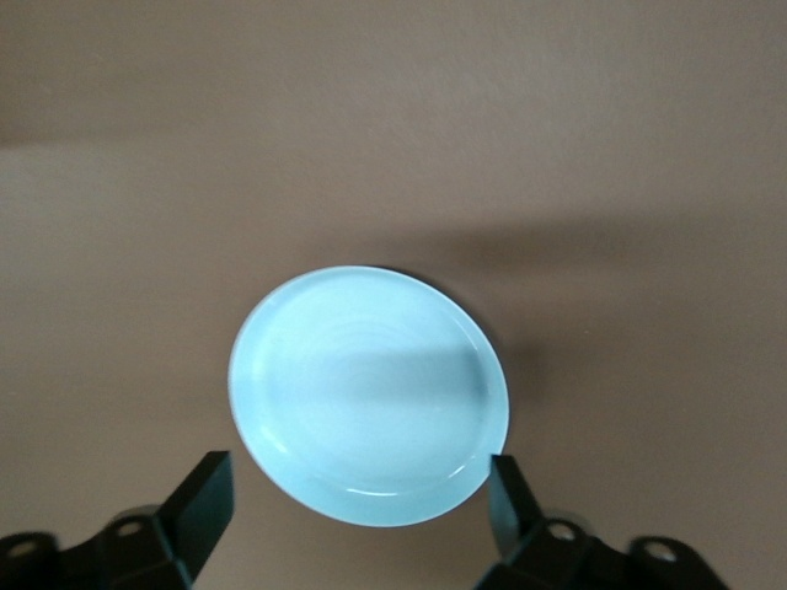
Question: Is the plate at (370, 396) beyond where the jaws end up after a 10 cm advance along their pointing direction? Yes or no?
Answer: Yes

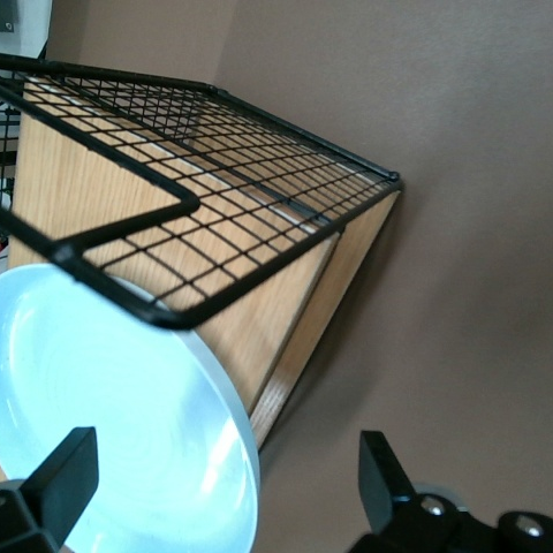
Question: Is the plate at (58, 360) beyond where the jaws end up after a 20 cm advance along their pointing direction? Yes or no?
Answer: No

